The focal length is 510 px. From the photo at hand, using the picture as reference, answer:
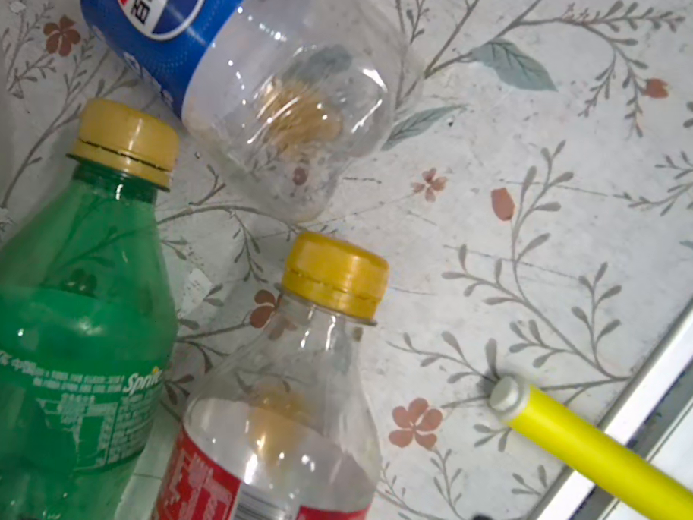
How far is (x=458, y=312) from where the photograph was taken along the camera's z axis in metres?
0.195

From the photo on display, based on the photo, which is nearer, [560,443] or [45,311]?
[45,311]

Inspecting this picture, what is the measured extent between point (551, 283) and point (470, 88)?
7.1cm

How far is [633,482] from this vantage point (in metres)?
0.195

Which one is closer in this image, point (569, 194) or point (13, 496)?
point (13, 496)

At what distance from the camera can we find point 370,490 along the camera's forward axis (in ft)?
0.510

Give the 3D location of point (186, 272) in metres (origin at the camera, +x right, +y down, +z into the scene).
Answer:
(-0.060, 0.004, 0.183)

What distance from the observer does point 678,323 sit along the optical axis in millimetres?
205

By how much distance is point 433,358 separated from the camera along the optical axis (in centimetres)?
19.5

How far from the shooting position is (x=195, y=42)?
125 mm

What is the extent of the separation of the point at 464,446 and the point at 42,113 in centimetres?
19.4

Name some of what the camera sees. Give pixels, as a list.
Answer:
- red-labelled bottle [270,424]

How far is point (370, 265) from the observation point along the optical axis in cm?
15.8

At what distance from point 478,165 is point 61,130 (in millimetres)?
152

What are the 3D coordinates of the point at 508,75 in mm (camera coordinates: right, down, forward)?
(54, -60, 192)

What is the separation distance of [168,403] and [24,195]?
9.1cm

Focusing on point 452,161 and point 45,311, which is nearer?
point 45,311

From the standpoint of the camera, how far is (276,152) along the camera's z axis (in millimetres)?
136
